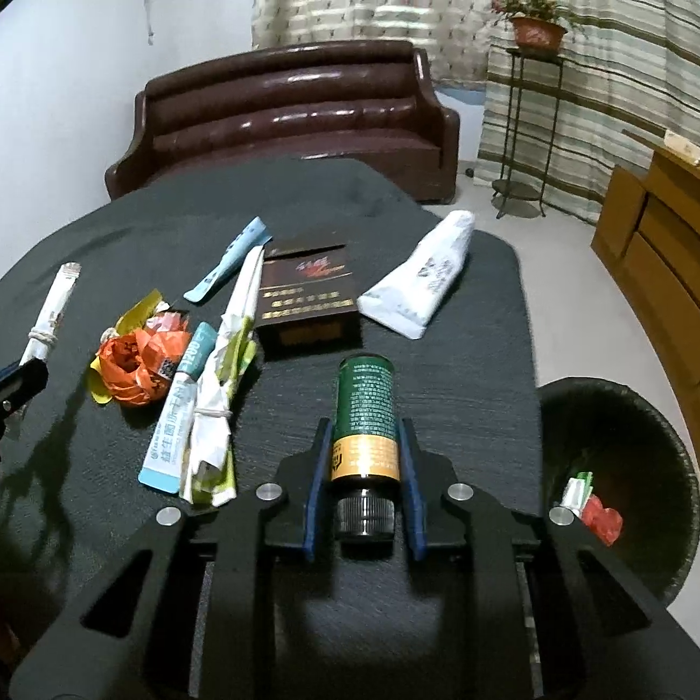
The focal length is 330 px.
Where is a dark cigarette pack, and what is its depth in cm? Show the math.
Location: (307, 297)
Opposite edges: (258, 300), (354, 285)
Apparent size = √((354 - 258)² + (300 - 285)²) = 97 px
Real size ≈ 5.1 cm
Depth = focal length · real size / apparent size = 330 · 5.1 / 97 = 17.4 cm
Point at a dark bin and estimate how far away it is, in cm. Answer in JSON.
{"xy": [601, 428], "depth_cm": 27.6}
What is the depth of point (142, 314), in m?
0.170
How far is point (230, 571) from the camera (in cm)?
5.0
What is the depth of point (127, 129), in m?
1.309
